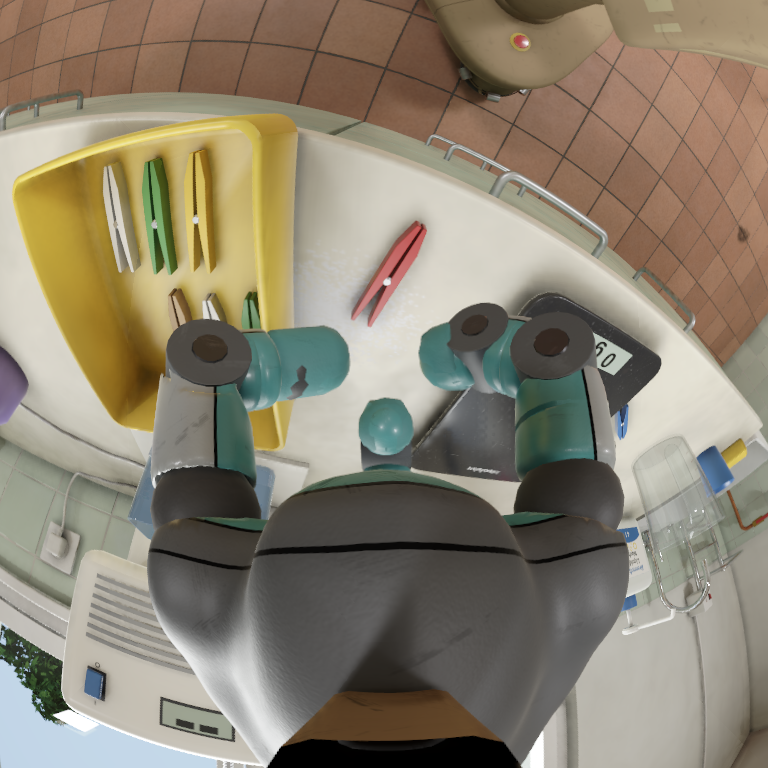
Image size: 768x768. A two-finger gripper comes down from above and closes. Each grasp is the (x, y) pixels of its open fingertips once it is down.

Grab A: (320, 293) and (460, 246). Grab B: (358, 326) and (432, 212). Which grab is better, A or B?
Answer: B

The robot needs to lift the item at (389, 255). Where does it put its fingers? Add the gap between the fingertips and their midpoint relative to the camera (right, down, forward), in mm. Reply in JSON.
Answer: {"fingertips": [[360, 259], [415, 286]], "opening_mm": 37, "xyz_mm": [3, -65, 183]}

